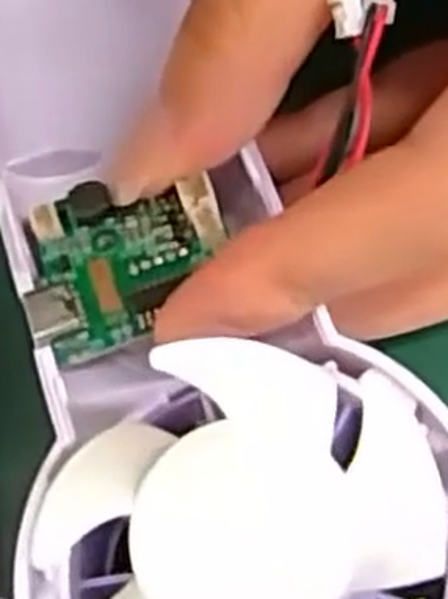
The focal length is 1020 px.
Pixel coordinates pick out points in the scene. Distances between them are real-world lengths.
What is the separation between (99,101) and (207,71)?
4.3 cm

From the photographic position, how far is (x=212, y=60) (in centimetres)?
14.8

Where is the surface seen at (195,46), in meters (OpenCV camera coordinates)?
(-0.004, -0.038, 0.151)

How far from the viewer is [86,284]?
0.158m

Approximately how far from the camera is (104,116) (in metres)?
0.184

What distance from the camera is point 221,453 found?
0.126 m

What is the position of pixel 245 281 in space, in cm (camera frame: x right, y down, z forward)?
(0.3, -0.2, 13.7)

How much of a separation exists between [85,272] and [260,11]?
0.047m

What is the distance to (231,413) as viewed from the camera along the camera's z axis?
128mm

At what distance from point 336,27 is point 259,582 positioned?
7.8cm

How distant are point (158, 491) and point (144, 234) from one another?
0.049 m

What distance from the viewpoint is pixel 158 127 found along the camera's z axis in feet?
0.510

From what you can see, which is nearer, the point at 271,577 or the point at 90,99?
the point at 271,577

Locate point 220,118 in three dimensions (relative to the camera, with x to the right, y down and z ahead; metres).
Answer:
(-0.001, -0.026, 0.148)

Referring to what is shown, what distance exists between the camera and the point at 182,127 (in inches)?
5.95

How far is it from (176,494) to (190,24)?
7.1 centimetres

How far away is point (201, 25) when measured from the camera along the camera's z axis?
0.151 m

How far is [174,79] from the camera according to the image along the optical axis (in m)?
0.154
